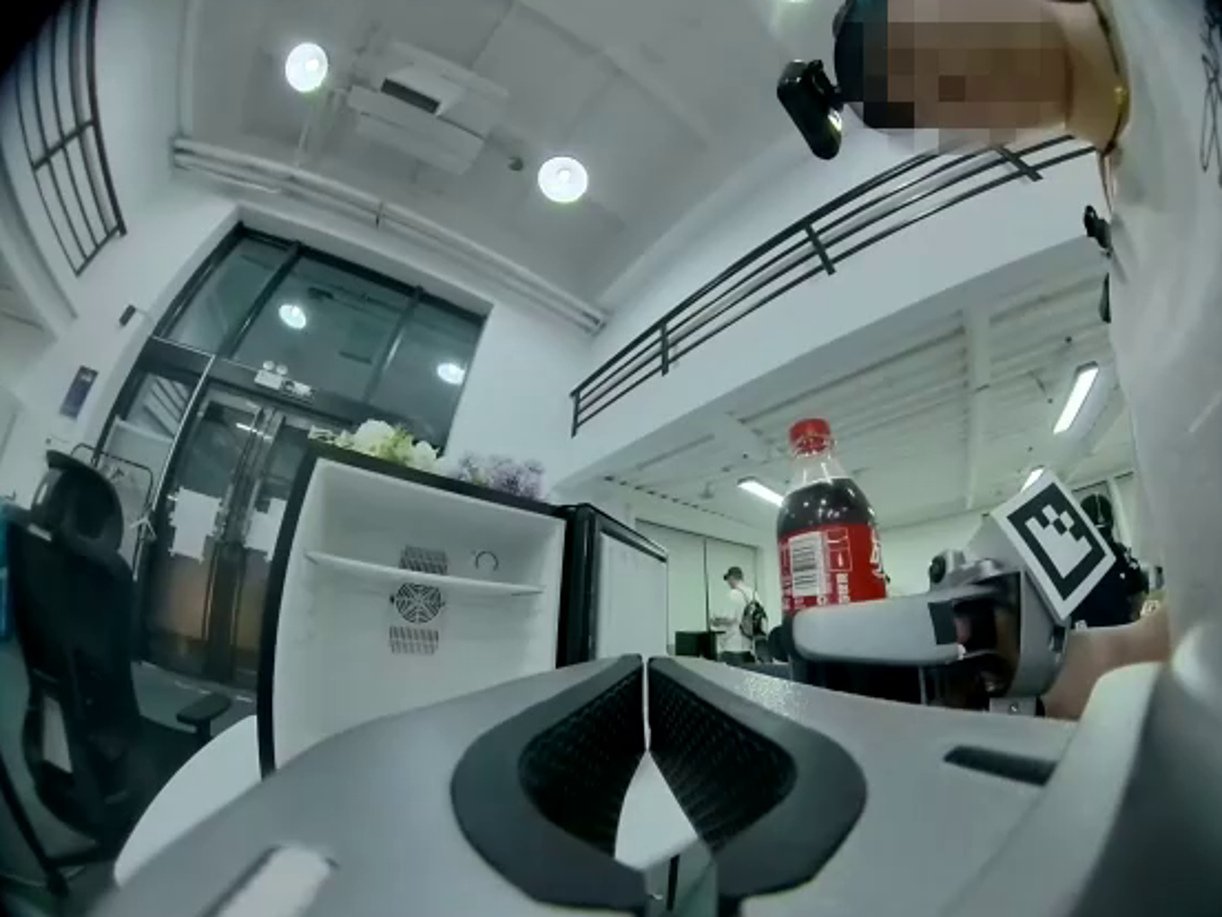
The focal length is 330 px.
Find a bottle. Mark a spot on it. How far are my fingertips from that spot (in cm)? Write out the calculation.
Where the fingertips would meet: at (674, 652), depth ≈ 11.0 cm
Bottle: at (831, 539), depth ≈ 17.4 cm
Forward = object depth − fingertip depth = 17.4 − 11.0 = 6.4 cm
Right of the fingertips ≈ 9.3 cm
Down from the fingertips ≈ -3.1 cm
Total distance = √(forward² + right² + down²) = √(6.4² + 9.3² + (-3.1)²) = 11.7 cm
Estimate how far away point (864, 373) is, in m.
2.146
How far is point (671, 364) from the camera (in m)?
2.859
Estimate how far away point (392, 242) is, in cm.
273.2
